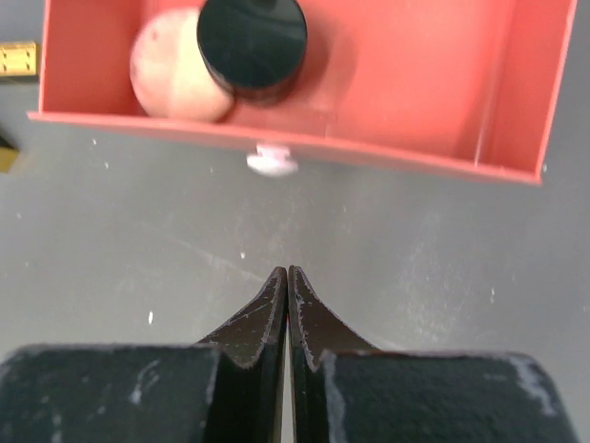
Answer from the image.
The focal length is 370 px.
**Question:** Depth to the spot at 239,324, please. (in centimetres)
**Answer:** 8.8 cm

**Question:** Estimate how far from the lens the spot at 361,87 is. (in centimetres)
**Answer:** 17.9 cm

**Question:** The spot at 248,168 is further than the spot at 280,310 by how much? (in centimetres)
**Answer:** 16.9 cm

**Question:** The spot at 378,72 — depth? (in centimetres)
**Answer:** 17.7 cm

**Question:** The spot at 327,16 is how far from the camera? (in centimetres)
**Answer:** 17.9 cm

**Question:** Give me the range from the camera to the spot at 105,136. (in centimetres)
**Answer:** 29.0 cm

